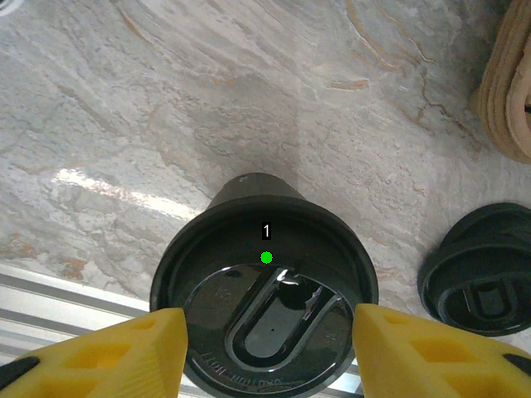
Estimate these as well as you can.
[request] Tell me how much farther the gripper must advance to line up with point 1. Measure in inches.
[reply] 0.7 in
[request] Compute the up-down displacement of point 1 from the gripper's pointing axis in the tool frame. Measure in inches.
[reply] 0.4 in up
